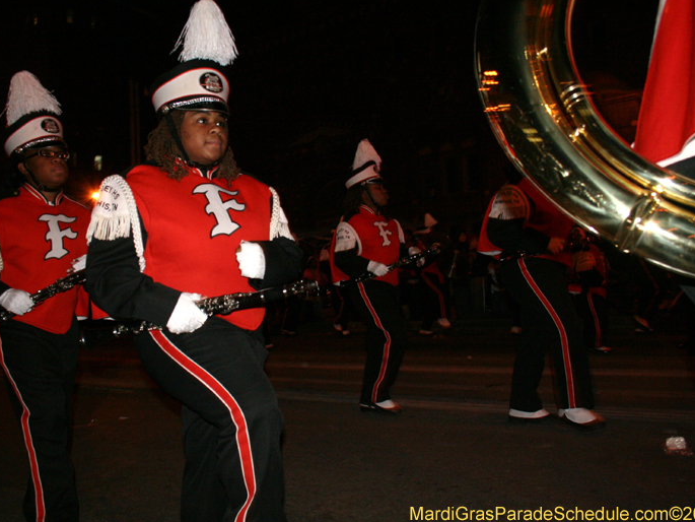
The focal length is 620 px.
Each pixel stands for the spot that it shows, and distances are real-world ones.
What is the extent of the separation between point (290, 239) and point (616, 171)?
5.84 feet

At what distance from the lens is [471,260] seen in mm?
13567

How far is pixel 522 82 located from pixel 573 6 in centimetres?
21

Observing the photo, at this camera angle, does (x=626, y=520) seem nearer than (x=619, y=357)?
Yes

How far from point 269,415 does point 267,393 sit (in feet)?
0.29

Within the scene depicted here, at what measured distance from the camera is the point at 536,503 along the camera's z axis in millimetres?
3215

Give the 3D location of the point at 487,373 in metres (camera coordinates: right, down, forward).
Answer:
(1.61, 1.29, 7.22)

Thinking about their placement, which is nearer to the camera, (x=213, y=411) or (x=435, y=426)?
(x=213, y=411)

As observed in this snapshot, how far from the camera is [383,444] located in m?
4.52

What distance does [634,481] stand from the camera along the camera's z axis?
11.2ft

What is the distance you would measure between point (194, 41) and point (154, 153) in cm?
53

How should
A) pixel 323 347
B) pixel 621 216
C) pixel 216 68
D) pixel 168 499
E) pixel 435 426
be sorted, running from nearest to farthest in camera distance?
pixel 621 216 → pixel 216 68 → pixel 168 499 → pixel 435 426 → pixel 323 347

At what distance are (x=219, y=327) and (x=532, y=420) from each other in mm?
3213

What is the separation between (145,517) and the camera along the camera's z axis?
3398 mm

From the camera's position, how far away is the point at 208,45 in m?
2.75

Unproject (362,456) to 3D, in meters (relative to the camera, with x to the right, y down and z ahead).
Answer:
(0.10, 1.33, 4.25)

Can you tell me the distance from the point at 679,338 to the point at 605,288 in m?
1.23

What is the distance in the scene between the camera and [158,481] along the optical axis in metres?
3.95

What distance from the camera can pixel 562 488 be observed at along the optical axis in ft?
11.1

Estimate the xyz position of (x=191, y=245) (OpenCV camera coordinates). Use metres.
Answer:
(-0.62, -0.06, 2.46)

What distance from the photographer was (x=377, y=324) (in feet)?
18.3

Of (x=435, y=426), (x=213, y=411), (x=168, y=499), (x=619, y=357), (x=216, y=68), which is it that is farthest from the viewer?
(x=619, y=357)

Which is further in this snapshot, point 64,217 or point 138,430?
point 138,430
